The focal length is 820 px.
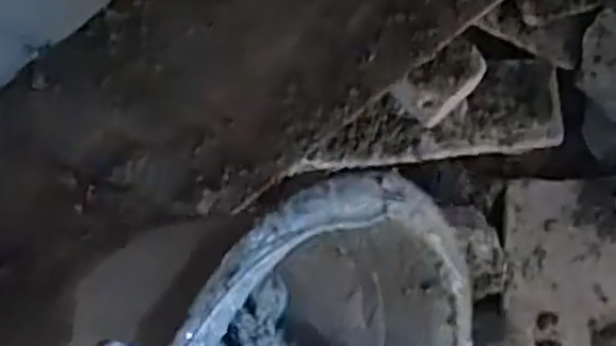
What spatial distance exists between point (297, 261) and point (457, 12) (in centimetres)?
29.8

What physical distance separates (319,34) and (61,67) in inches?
9.37

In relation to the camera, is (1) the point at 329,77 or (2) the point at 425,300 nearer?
(2) the point at 425,300

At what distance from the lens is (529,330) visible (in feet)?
2.665

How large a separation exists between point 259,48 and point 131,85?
122mm

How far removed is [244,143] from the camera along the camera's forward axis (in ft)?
2.430

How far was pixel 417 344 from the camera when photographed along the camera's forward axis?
52.7 cm

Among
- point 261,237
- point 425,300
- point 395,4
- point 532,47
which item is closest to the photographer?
point 261,237

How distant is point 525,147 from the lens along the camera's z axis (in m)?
0.802

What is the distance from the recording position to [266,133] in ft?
2.417

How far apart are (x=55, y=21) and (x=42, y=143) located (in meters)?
0.212

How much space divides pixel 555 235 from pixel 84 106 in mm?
474

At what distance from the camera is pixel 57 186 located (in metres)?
0.753

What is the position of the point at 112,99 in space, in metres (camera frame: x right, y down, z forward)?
(-0.179, -0.067, 0.748)

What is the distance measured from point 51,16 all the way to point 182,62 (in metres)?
0.201

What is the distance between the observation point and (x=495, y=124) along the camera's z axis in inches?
31.26

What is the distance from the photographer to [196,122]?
2.451 feet

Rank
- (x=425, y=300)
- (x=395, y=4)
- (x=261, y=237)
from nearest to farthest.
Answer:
(x=261, y=237), (x=425, y=300), (x=395, y=4)

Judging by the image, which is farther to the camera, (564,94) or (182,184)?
(564,94)

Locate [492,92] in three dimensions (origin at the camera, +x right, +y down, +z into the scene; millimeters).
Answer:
(181, -79, 794)

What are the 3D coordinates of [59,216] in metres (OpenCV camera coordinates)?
(-0.227, 0.040, 0.750)

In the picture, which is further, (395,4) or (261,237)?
(395,4)

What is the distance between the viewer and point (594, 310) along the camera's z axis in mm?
800
